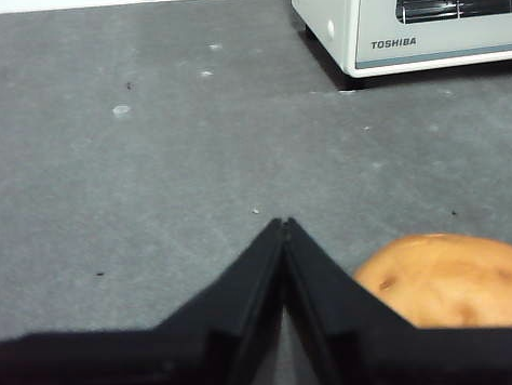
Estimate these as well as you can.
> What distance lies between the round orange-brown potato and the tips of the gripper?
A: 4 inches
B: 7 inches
A: 4 inches
